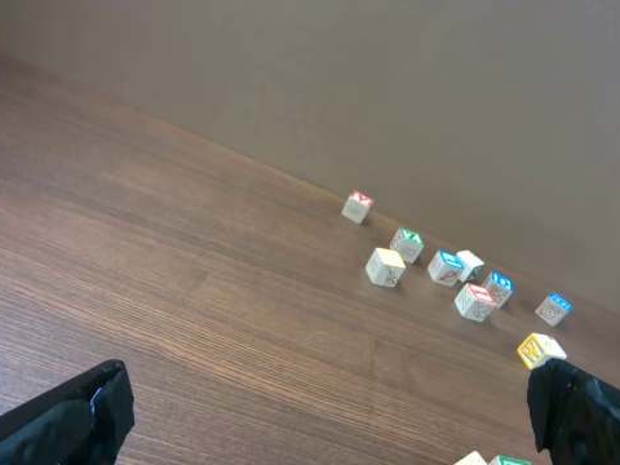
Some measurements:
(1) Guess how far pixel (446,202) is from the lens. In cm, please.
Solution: 61.6 cm
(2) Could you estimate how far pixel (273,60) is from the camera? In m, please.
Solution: 0.564 m
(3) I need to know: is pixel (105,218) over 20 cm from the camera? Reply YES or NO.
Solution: YES
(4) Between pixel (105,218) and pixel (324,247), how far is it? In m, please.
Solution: 0.228 m
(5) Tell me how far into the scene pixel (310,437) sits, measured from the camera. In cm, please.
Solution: 28.0 cm
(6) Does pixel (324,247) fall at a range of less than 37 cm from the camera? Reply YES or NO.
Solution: NO
